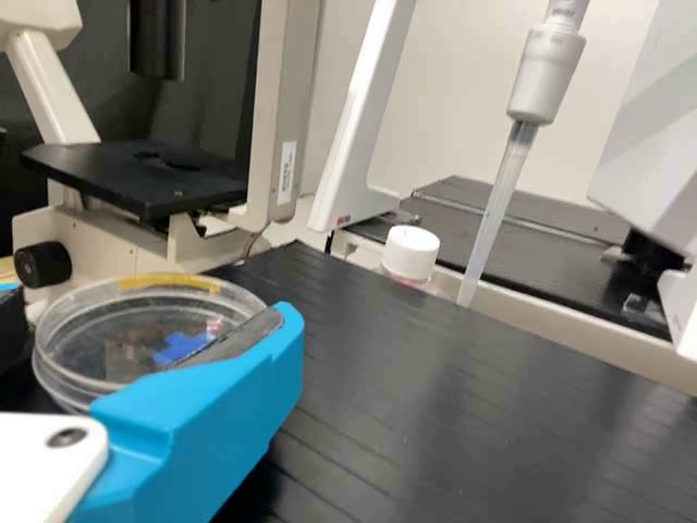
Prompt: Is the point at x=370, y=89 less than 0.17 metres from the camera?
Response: nope

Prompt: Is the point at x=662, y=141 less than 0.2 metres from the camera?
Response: nope

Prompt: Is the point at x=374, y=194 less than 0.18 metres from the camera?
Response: nope

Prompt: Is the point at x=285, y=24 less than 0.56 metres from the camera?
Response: yep

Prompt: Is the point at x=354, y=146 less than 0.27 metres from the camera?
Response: nope

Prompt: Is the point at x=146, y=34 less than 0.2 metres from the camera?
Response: nope

